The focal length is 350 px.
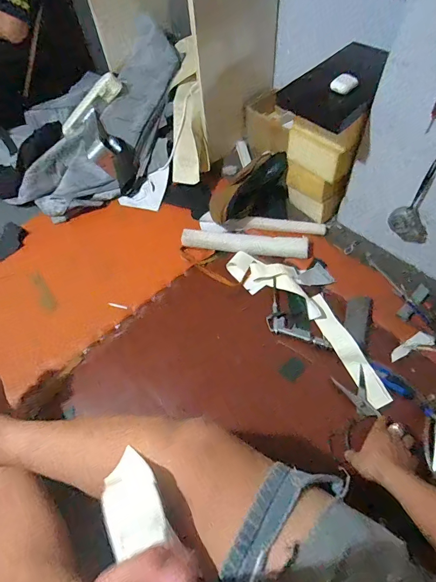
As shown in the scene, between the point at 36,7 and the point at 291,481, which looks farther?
the point at 36,7

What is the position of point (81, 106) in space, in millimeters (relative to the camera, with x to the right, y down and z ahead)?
(-478, -646, 1232)

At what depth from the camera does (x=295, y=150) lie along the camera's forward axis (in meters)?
0.882

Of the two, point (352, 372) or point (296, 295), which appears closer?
point (352, 372)

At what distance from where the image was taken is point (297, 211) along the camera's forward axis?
3.329 ft

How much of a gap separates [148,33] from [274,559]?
59.02 inches

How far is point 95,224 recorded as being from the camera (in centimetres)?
107.9

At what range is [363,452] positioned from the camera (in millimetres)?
611

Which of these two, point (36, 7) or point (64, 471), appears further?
point (36, 7)

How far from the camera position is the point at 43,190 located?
3.619 feet

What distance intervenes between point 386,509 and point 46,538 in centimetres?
58.0

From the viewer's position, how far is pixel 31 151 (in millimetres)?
1160

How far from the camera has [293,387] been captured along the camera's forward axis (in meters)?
0.769

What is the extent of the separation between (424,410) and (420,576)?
0.384m

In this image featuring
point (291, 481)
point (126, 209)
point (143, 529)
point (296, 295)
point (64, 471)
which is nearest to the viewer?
point (143, 529)

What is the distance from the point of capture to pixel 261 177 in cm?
95.3

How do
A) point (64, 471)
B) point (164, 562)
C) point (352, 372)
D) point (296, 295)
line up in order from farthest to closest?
1. point (296, 295)
2. point (352, 372)
3. point (64, 471)
4. point (164, 562)

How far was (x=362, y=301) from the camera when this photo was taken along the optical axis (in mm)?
828

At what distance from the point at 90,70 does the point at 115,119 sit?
268 millimetres

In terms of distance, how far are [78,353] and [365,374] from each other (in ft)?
2.160

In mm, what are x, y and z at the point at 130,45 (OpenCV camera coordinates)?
(-308, -868, 1248)

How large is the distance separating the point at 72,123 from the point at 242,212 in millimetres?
726

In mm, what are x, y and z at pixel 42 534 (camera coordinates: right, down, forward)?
(-242, 336, 487)
